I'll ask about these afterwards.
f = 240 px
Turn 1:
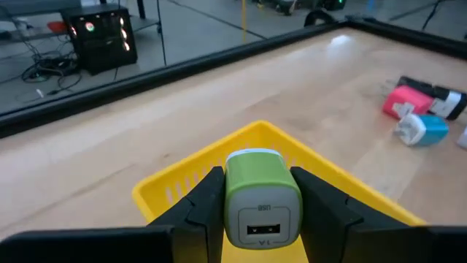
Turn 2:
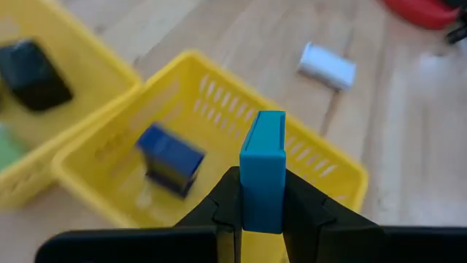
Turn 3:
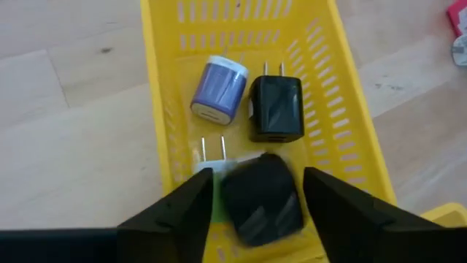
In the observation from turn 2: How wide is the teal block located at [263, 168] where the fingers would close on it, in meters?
0.016 m.
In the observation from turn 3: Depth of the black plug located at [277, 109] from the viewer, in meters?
0.150 m.
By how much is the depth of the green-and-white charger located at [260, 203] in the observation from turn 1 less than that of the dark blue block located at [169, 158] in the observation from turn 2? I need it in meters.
0.043 m.
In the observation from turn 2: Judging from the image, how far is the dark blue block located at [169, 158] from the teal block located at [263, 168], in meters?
0.065 m.
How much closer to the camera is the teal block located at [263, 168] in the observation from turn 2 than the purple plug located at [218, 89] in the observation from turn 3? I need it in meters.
0.068 m.
